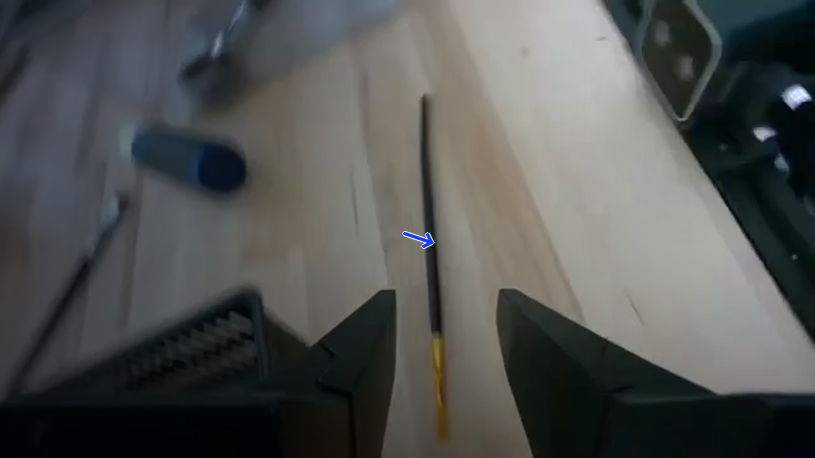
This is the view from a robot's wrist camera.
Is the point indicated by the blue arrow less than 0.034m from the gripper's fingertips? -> no
